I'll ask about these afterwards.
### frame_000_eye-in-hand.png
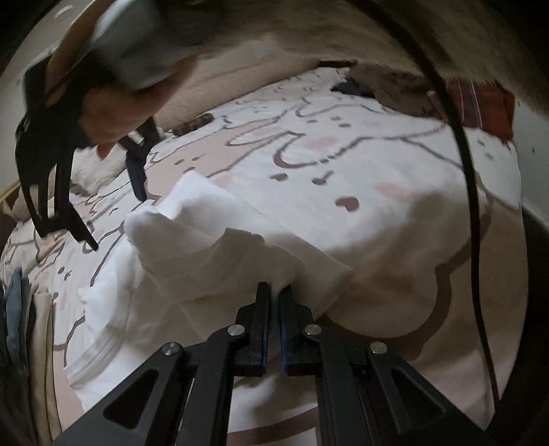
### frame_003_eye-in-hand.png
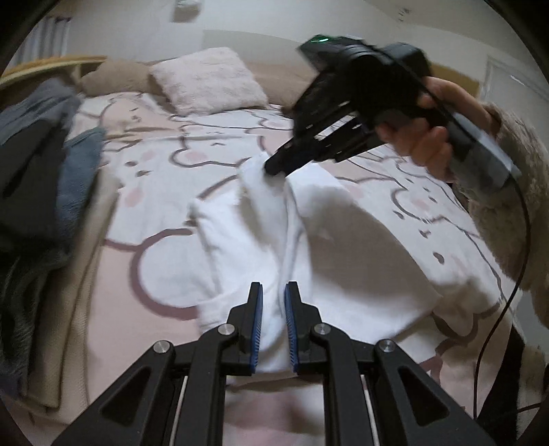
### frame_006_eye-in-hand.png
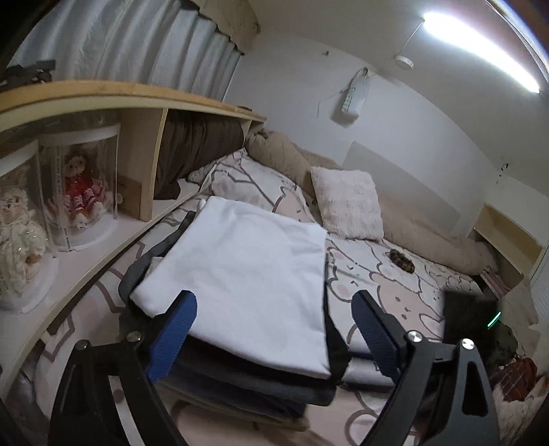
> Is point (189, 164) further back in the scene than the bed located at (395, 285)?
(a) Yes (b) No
b
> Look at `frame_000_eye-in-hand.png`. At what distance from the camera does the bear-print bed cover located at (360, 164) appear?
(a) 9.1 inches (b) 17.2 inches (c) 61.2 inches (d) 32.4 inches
a
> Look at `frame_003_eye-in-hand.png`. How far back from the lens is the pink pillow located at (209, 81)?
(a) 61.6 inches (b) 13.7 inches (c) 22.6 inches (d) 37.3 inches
c
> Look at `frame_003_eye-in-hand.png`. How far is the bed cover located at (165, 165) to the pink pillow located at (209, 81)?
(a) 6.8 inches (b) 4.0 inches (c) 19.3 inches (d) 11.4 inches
c
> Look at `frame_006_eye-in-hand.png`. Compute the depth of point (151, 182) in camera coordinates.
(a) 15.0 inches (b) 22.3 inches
a
